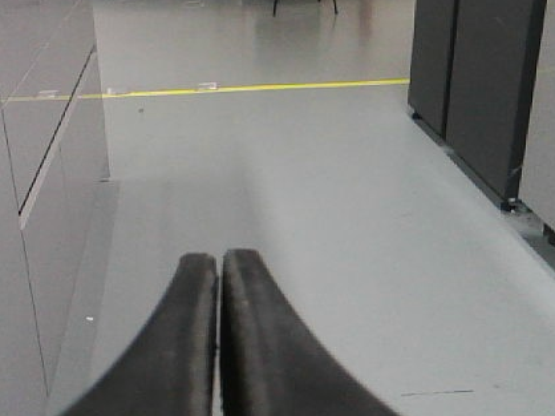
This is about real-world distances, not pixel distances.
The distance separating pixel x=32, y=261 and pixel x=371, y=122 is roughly 73.2 inches.
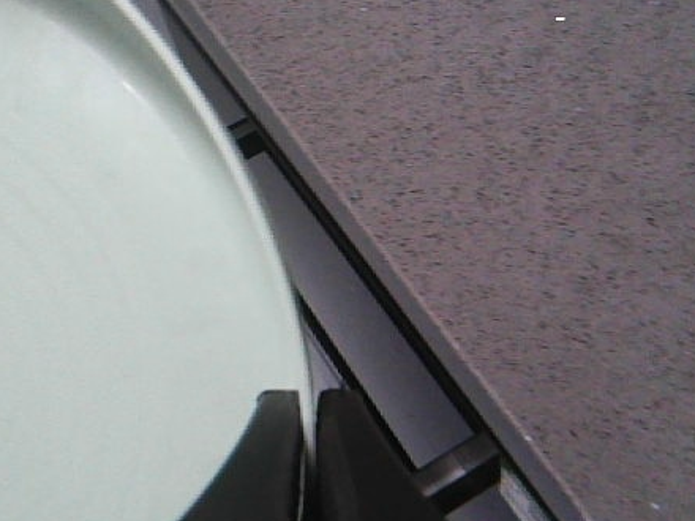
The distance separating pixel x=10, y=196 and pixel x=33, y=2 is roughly 1.4 inches.
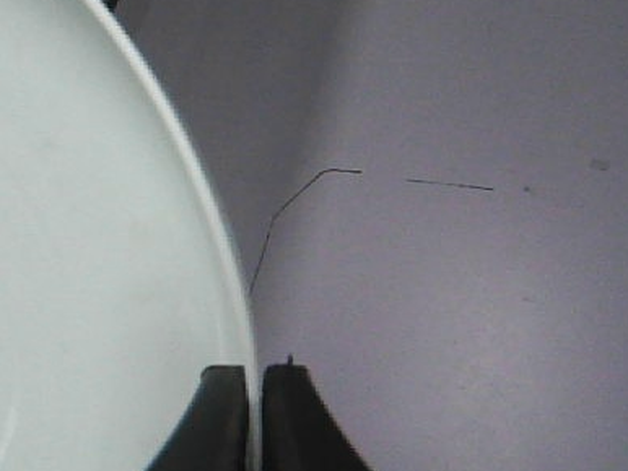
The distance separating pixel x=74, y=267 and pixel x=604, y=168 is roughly 53.2 inches.
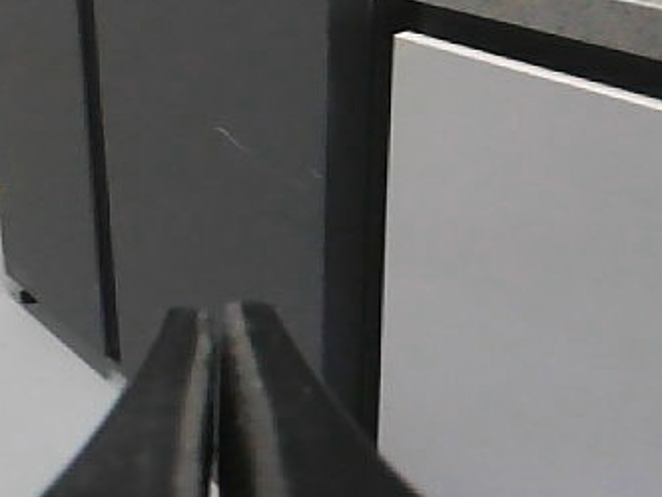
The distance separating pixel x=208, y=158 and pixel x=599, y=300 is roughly 21.1 inches.
